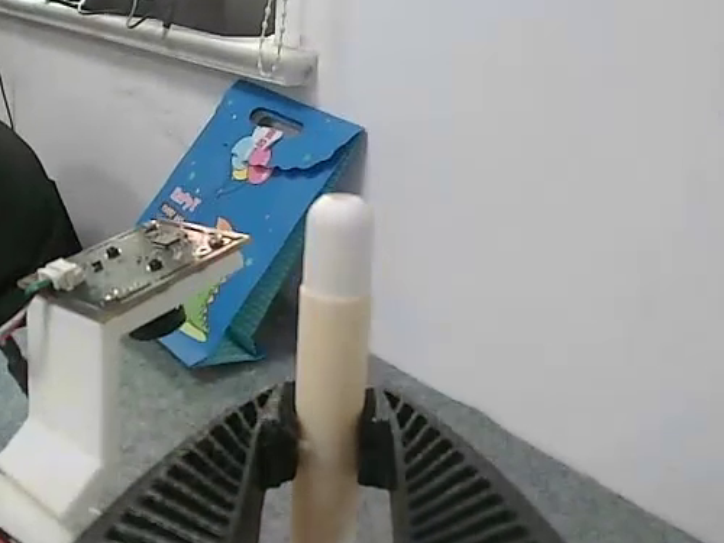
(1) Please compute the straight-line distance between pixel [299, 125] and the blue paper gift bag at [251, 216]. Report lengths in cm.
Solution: Close to 9.6 cm.
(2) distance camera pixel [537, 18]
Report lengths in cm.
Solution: Pixel [537, 18] sits about 45.8 cm away.
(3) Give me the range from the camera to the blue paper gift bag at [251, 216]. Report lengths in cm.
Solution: Roughly 59.9 cm from the viewpoint.
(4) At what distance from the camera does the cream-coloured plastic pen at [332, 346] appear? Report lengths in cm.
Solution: 11.7 cm from the camera.
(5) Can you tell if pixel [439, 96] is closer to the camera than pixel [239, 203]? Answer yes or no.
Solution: yes
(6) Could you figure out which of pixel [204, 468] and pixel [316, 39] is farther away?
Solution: Looks like pixel [316, 39].
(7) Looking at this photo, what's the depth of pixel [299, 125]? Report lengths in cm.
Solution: Its depth is about 61.0 cm.
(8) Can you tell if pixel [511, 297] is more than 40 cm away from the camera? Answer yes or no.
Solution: yes
